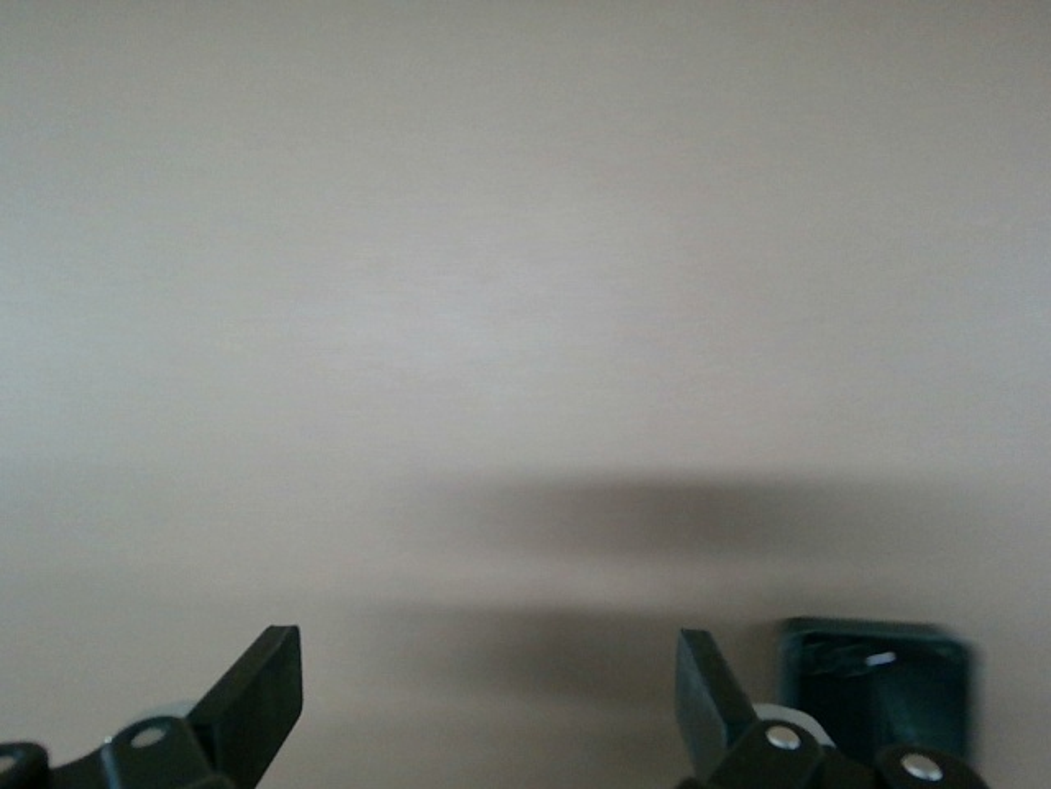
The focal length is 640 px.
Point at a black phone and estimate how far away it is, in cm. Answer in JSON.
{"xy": [879, 682], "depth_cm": 23.3}
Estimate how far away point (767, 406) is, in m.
0.265
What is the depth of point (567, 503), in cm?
27.0
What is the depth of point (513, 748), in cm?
27.0
